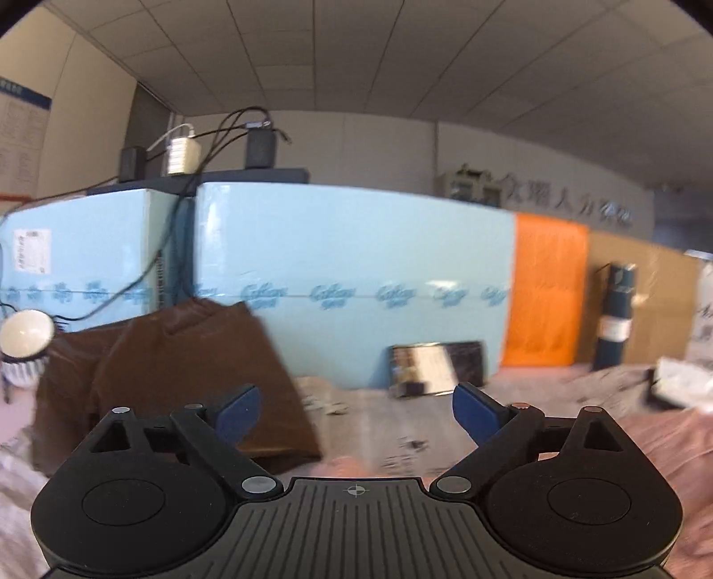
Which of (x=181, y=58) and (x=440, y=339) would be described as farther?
(x=181, y=58)

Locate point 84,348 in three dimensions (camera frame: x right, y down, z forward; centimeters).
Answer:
(-26.6, 4.0, 24.1)

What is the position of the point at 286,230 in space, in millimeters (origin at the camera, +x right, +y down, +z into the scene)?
(-90, -94, 402)

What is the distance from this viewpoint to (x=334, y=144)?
148.70 inches

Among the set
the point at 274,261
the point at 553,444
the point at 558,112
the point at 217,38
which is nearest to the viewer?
the point at 553,444

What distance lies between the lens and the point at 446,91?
2.88m

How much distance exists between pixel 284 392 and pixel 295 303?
0.474ft

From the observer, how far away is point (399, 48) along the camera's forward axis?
7.117 feet

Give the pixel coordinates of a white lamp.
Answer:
(25, 334)

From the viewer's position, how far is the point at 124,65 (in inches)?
73.68

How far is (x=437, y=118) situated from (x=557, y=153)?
6.209 ft

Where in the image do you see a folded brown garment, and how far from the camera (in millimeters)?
(178, 379), 268 millimeters

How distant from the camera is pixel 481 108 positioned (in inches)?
124.19

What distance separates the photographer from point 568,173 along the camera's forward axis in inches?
153.79

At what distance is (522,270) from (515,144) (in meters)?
4.32

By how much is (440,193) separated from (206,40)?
3.07m

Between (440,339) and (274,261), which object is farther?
(440,339)

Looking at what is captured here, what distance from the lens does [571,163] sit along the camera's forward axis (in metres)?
3.88

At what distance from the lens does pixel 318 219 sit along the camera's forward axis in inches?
16.14
